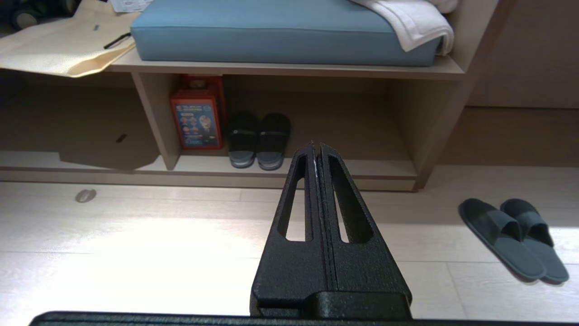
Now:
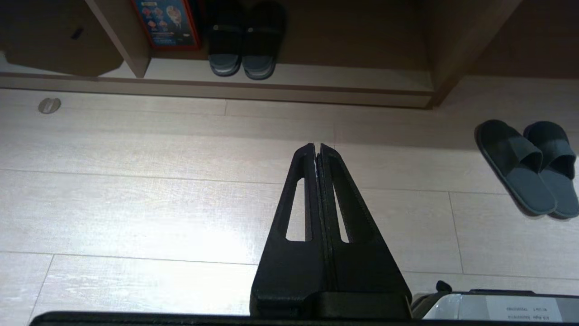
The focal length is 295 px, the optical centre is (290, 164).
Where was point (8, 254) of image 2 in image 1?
out of view
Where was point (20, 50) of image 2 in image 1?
[72, 151]
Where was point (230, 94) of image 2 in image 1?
[244, 184]
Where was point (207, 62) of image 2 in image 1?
[227, 158]
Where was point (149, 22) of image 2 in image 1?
[184, 128]
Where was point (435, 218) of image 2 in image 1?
[438, 286]
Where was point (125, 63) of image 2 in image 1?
[159, 158]
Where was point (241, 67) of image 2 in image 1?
[256, 160]
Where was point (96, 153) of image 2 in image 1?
[122, 235]
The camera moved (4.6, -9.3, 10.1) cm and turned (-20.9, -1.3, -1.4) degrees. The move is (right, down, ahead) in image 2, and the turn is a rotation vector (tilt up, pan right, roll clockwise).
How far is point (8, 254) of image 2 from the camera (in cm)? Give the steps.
Same point in image 1: out of view, so can't triangulate
Estimated depth ~ 65.7 cm
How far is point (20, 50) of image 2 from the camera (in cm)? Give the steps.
Same point in image 1: (72, 151)
Lens distortion: small
With the camera's turn undone = (72, 151) rotated by (20.9, 1.3, 1.4) degrees = (65, 32)
Disparity in x = 65 - 20 = 45 px
Pixels from centre = 65 - 290 = -225 px
Depth = (focal length * move right - pixels from centre * move ahead) / disparity = (295 * 4.6 - (-225) * 10.1) / 45 = (1357 - (-2272.5)) / 45 = 3629.5 / 45 = 80.7 cm
